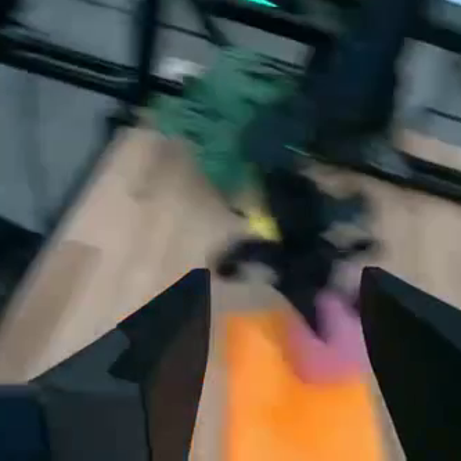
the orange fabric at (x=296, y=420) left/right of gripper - right
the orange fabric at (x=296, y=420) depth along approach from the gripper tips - 9.2 inches
